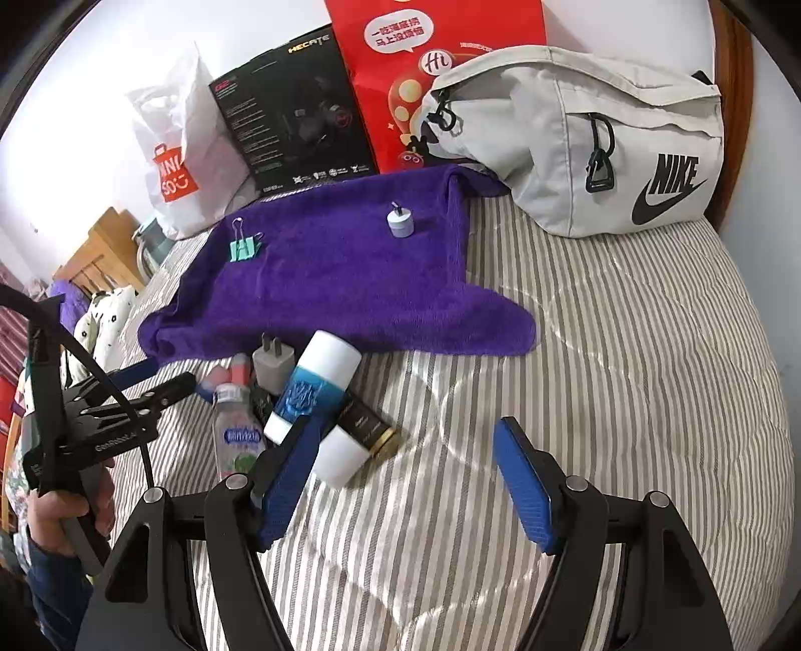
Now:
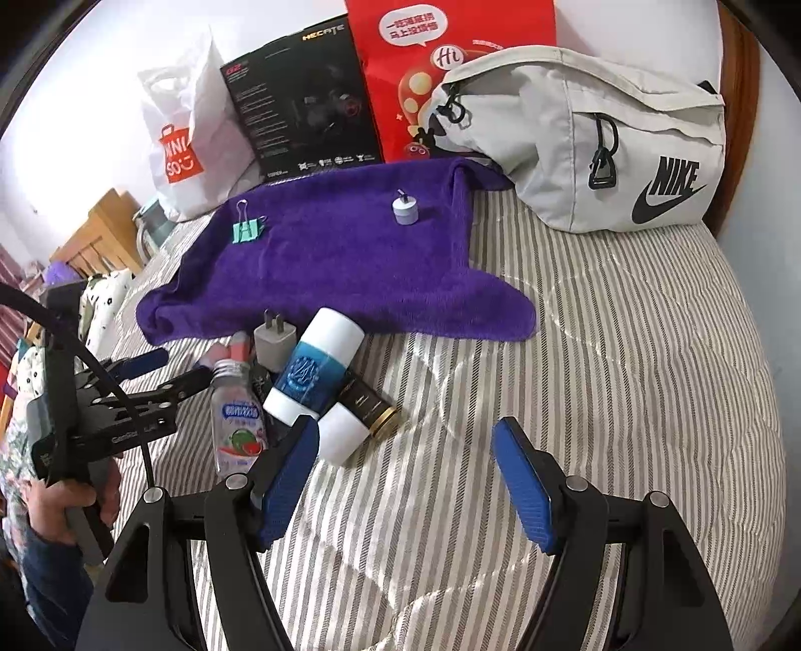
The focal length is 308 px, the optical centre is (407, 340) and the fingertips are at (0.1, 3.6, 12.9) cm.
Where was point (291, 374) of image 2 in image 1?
[289, 399]
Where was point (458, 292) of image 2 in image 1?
[454, 311]
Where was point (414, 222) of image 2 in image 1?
[409, 235]
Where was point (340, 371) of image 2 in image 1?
[338, 394]
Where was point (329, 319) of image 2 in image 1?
[325, 342]
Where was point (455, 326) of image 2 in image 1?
[452, 344]
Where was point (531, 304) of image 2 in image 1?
[531, 316]
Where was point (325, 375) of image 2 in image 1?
[322, 399]
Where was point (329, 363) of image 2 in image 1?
[326, 387]
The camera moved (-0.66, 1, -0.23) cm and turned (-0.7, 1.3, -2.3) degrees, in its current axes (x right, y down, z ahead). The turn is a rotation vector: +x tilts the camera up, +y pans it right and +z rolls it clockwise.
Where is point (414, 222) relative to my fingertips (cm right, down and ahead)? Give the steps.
Same point in image 1: (409, 235)
Lens distortion: small
With the camera's turn undone = (409, 235) rotated by (0.7, -1.3, 2.3) degrees = (406, 231)
Shift in y = 231 − 222 = 9 px, too small to triangulate
Estimated depth ≈ 29.1 cm
Right of the camera ≈ 0.7 cm
Down from the camera ≈ -11.7 cm
Offset = (right, down, depth) − fingertips = (0.7, -11.7, 29.1) − (0.1, 3.6, 12.9) = (0.6, -15.3, 16.2) cm
Would closing now pinch that exact spot? no
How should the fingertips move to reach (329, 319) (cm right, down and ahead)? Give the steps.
Same point in image 1: (325, 342)
Lens distortion: small
With the camera's turn undone = (325, 342) rotated by (0.7, -1.3, 2.3) degrees = (318, 335)
Shift in y = 335 − 319 = 16 px
Pixels from centre = 335 − 340 = -5 px
Depth = (focal length × move down − pixels from centre × move ahead) ÷ shift = (308 × 1 − (-5) × (-0.23)) ÷ 16 = (308 − 1.15) ÷ 16 = 306.85 ÷ 16 = 19.2 cm
Right of the camera = (x − centre x) × depth ÷ focal length = (329 − 407) × 19.2 ÷ 308 = -4.9 cm
Down from the camera = (y − centre y) × depth ÷ focal length = (319 − 340) × 19.2 ÷ 308 = -1.3 cm
Offset = (right, down, depth) − fingertips = (-4.9, -1.3, 19.2) − (0.1, 3.6, 12.9) = (-5.0, -4.9, 6.3) cm
Would closing now pinch that exact spot? no
